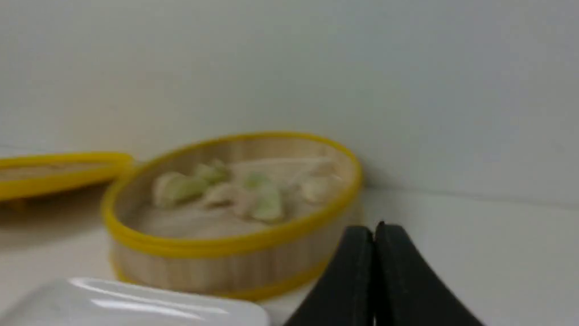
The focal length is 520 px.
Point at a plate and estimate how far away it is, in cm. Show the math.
Location: (130, 306)
Endpoints: (17, 301), (245, 301)
Size in pixels = 245 - 17 = 228 px
Actual size ≈ 20.2 cm
Distance from the camera = focal length · actual size / size in pixels = 520 · 20.2 / 228 = 46.1 cm
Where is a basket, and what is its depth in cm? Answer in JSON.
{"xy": [232, 263], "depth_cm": 45.6}
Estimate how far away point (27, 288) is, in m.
0.50
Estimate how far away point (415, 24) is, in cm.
58.3
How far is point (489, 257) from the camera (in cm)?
52.4
